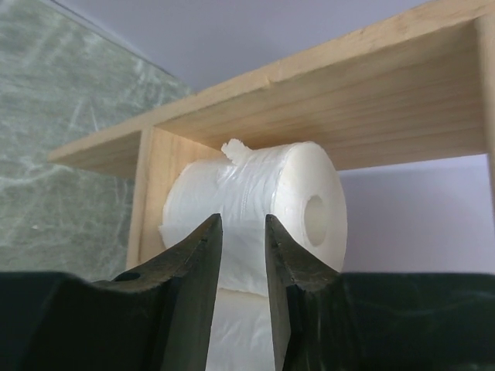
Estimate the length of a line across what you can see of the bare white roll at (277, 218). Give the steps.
Actual span ≈ 14.4 cm
Edge pixels: (163, 215), (346, 220)
Span in the image = √((346 - 163)² + (220 - 215)²) = 183 px
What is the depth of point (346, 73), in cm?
15.0
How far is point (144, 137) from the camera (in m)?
0.234
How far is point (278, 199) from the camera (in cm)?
18.2
